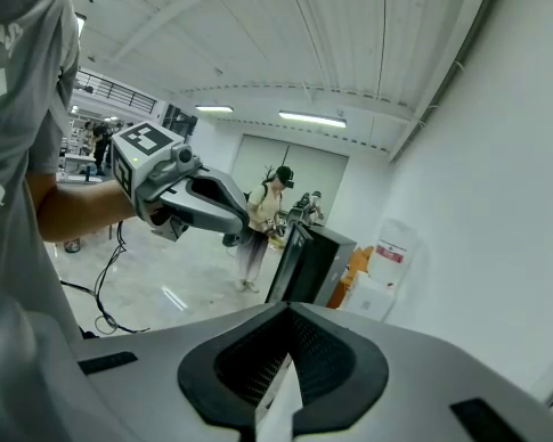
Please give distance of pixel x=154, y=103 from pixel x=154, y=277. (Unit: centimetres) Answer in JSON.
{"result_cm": 828.4}
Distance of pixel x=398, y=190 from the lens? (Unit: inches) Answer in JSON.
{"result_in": 85.4}
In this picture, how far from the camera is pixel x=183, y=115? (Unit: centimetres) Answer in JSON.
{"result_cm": 593.8}
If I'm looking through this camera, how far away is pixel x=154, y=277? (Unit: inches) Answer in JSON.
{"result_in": 61.4}
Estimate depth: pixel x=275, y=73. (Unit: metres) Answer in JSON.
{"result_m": 2.033}
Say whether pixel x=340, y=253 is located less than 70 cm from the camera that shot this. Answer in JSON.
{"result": false}
